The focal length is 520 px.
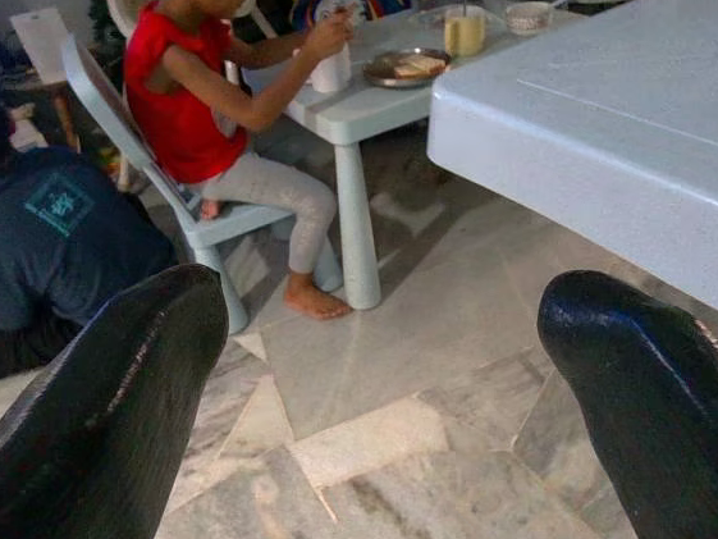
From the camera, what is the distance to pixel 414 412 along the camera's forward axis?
992mm

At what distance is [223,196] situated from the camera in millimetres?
1028

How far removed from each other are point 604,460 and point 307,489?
901 millimetres

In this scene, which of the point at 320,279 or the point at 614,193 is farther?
the point at 320,279

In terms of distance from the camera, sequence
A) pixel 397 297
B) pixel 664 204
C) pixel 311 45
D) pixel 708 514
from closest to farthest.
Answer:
pixel 708 514 < pixel 664 204 < pixel 311 45 < pixel 397 297

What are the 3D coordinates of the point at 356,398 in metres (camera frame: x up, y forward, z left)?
(-0.254, 1.030, 0.005)

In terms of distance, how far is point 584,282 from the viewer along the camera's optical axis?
0.317 feet

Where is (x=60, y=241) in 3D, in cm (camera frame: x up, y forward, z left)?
(5.1, 94.9, 54.4)

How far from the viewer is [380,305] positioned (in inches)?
47.28

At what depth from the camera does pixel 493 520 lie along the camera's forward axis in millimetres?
842

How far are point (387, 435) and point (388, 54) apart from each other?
2.472 feet

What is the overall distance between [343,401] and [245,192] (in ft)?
1.48

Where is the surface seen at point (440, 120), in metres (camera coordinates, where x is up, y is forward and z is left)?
(0.075, 0.264, -0.041)

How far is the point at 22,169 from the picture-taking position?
0.91m

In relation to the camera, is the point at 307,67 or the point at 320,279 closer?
the point at 307,67

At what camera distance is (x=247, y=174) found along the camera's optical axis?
3.314ft

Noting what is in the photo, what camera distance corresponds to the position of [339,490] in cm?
90.2

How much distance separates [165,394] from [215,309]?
0.02 metres

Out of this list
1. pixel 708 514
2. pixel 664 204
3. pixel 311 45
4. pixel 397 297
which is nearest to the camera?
pixel 708 514

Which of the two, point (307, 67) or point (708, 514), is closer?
point (708, 514)

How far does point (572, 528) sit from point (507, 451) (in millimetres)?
151

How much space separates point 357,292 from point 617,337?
3.506ft

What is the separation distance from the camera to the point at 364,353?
110.7 centimetres
